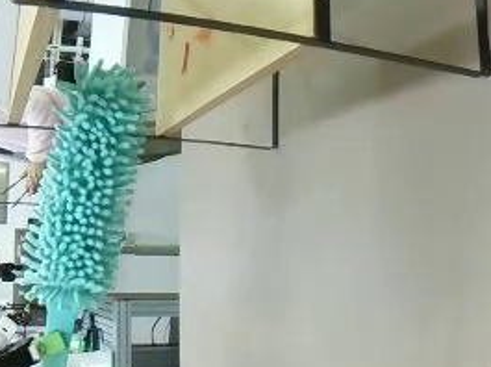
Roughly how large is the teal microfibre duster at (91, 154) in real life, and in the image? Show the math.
Physical span ≈ 27.8 cm
Opposite edges: (59, 309), (111, 66)
Span in the image = √((111 − 59)² + (309 − 66)²) = 249 px
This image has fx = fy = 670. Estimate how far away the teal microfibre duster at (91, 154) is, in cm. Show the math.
Distance from the camera = focal length × physical span ÷ span in the image = 670 × 27.8 ÷ 249 = 74.8 cm
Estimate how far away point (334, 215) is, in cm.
72.7
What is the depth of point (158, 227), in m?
3.989
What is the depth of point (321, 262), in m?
0.745
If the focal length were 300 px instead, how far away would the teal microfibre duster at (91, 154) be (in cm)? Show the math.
Distance from the camera = focal length × physical span ÷ span in the image = 300 × 27.8 ÷ 249 = 33.5 cm
